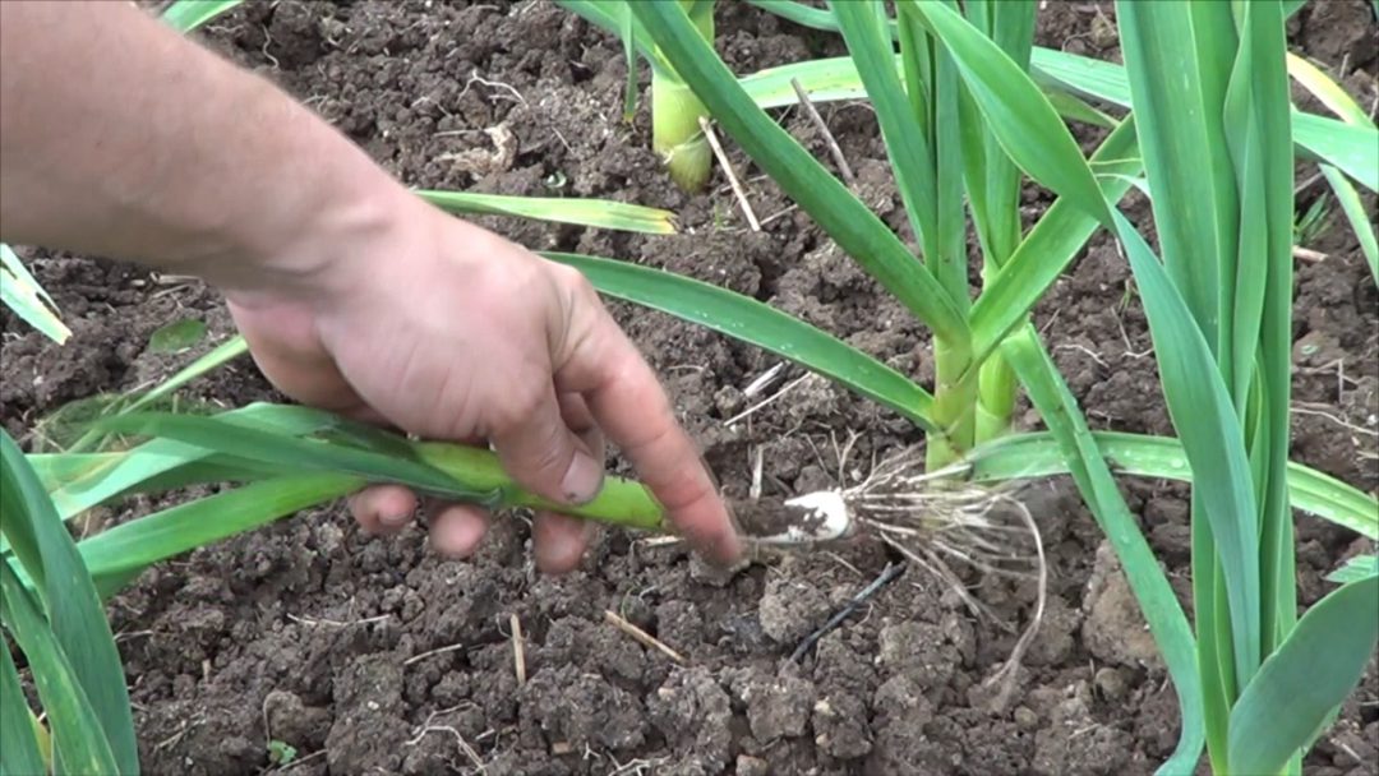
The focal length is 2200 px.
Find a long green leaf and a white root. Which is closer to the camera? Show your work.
Long green leaf: at (1204, 443), depth: about 62.1 cm
White root: at (936, 532), depth: about 81.8 cm
Depths: 62.1 < 81.8
Answer: long green leaf
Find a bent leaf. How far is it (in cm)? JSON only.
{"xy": [557, 211], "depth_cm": 78.6}
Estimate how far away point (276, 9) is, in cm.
104.9
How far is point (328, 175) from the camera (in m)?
0.615
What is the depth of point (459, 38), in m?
1.030
